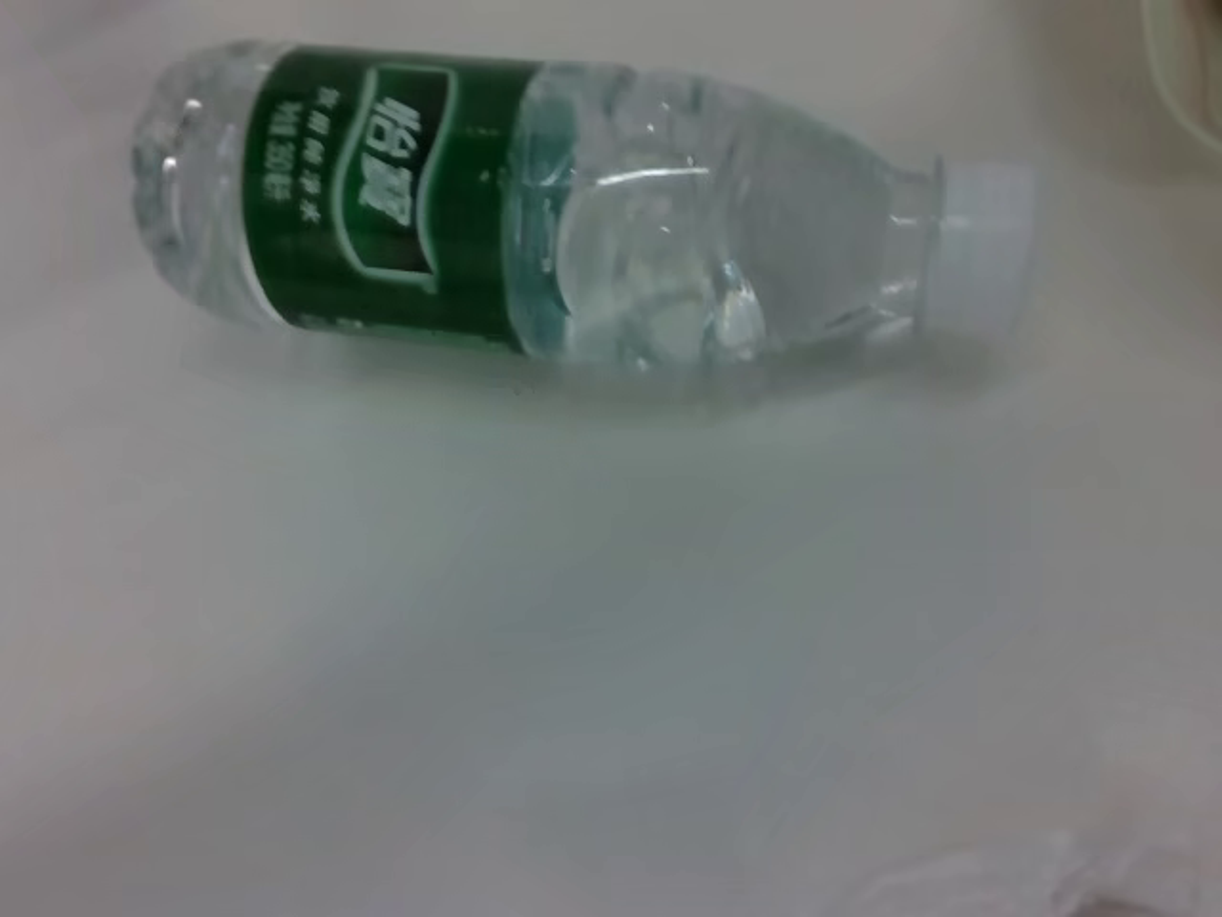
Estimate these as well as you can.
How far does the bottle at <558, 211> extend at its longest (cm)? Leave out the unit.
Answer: 17.6
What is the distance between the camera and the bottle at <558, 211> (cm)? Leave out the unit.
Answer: 21.4
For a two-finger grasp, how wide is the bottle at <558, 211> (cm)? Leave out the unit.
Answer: 5.7
